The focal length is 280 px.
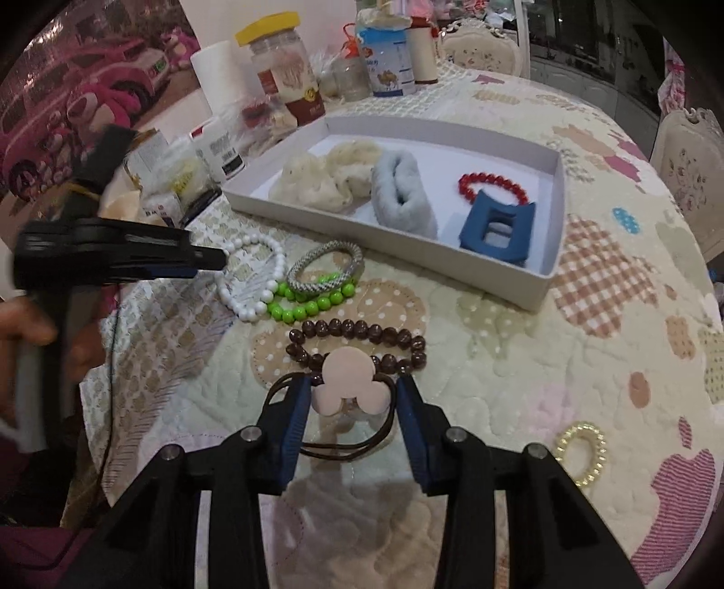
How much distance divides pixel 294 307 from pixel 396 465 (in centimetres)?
13.0

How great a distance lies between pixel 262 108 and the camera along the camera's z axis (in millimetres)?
368

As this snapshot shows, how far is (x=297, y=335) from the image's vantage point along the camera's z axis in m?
0.180

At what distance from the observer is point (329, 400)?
12.3cm

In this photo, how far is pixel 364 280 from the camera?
20.0 cm

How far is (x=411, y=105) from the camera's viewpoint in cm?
40.2

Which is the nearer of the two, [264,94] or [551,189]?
[551,189]

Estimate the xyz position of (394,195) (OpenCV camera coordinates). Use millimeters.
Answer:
(32, -81, 182)

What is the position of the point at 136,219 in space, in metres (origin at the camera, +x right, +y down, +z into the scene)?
(-0.289, -0.122, 0.280)

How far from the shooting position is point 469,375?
0.480ft

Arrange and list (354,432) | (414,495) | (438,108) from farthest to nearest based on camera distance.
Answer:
(438,108) > (354,432) > (414,495)

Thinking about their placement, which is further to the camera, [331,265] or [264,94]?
[264,94]

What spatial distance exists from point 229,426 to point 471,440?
0.152 metres

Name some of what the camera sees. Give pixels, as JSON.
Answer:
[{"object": "white tray", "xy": [554, 244]}, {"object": "table", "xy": [588, 362]}, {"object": "grey bangle", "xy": [325, 264]}, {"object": "overlapping brown bead bracelet", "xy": [357, 340]}, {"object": "gold ring", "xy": [581, 453]}, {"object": "pink mouse-shaped hair tie", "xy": [350, 383]}]

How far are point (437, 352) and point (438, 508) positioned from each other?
91 millimetres

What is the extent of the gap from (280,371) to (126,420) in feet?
0.554

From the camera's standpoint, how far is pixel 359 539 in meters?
0.109

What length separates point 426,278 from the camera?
0.190 meters
